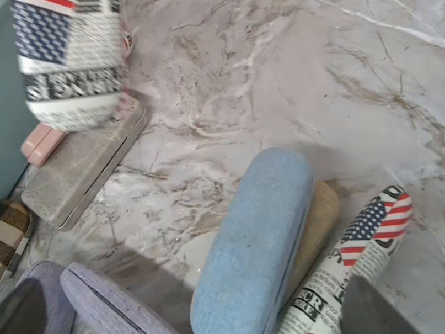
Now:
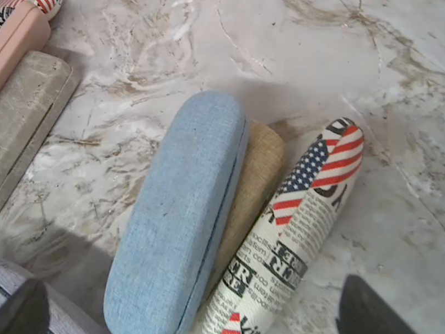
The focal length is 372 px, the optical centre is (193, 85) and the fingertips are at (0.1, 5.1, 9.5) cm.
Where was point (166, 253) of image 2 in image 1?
[251, 277]
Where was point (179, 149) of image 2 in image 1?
[258, 193]
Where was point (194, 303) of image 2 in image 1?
[271, 323]
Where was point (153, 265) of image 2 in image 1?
[239, 286]
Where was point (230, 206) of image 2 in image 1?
[298, 246]
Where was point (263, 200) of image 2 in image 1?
[322, 245]
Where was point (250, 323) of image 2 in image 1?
out of view
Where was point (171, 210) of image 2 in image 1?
[254, 242]
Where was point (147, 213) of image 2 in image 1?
[230, 243]
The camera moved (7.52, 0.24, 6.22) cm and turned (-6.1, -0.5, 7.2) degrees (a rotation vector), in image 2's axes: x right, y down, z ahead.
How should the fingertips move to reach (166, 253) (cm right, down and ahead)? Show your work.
Same point in image 1: (251, 277)
Lens distortion: small
Without the rotation = (251, 277) rotated by (6.1, 0.5, -7.2) degrees = (272, 221)
Shift in x = 272 - 166 = 106 px
Pixels from centre = 272 - 193 = 79 px
Depth = (focal length × move right - pixels from centre × move ahead) / shift = (372 × 7.52 - 79 × 6.22) / 106 = (2797.44 - 491.38) / 106 = 2306.06 / 106 = 21.8 cm
Right of the camera ≈ -1.6 cm
Down from the camera ≈ 9.2 cm
From the fingertips = (right, down, depth) - fingertips = (-1.6, 9.2, 21.8) - (0.1, 5.1, 9.5) = (-1.7, 4.1, 12.3) cm
If I closed now, would that point be between the fingertips? no
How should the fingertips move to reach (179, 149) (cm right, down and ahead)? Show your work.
Same point in image 1: (258, 193)
Lens distortion: small
Without the rotation = (258, 193) rotated by (6.1, 0.5, -7.2) degrees = (270, 143)
Shift in x = 270 - 179 = 91 px
Pixels from centre = 270 - 193 = 77 px
Depth = (focal length × move right - pixels from centre × move ahead) / shift = (372 × 7.52 - 77 × 6.22) / 91 = (2797.44 - 478.94) / 91 = 2318.5 / 91 = 25.5 cm
Right of the camera ≈ -0.9 cm
Down from the camera ≈ 4.1 cm
From the fingertips = (right, down, depth) - fingertips = (-0.9, 4.1, 25.5) - (0.1, 5.1, 9.5) = (-1.0, -1.0, 16.0) cm
If I closed now, would that point be between the fingertips? no
